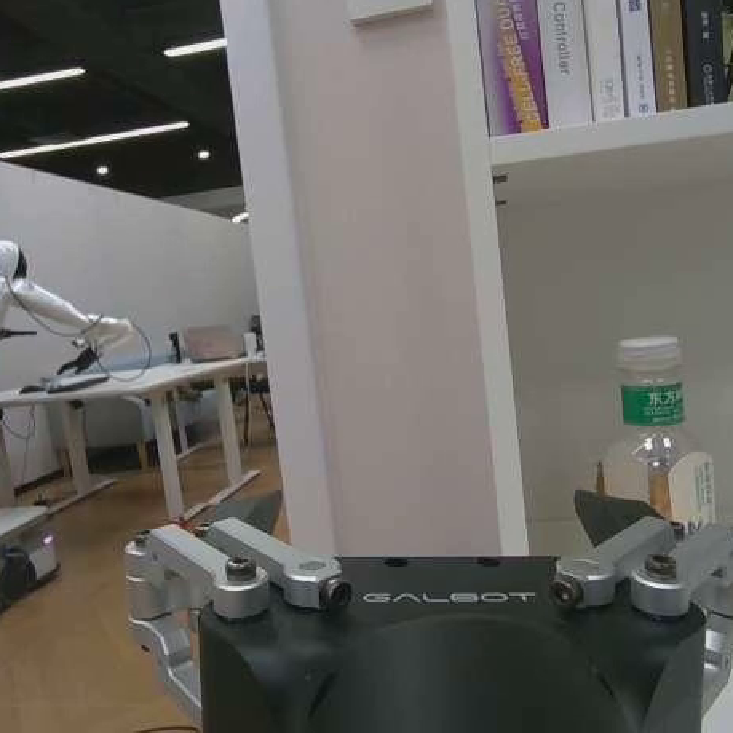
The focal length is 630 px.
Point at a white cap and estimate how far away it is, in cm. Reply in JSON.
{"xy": [644, 353], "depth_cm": 41.8}
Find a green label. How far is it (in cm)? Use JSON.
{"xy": [647, 406], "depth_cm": 41.9}
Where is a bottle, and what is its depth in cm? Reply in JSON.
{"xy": [655, 465], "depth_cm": 41.3}
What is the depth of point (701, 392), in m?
0.621
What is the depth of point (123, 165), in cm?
680.8
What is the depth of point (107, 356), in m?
3.165
